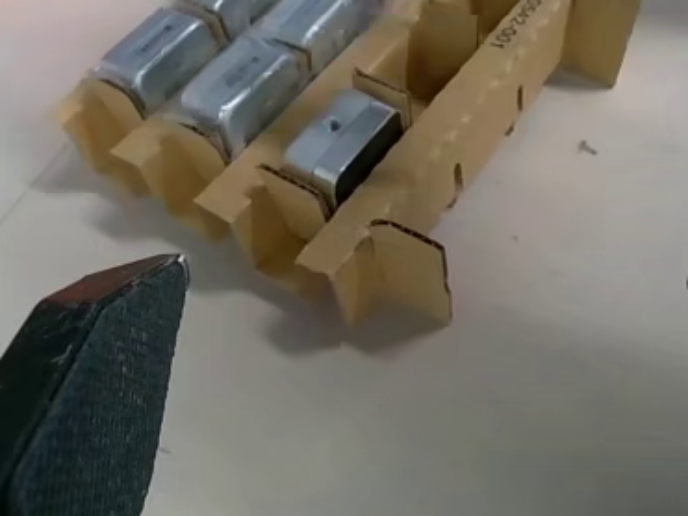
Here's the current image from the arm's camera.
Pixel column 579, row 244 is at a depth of 25.4cm.
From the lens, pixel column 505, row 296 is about 24.6cm away.
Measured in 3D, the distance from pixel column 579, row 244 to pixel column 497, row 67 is 6.9cm.
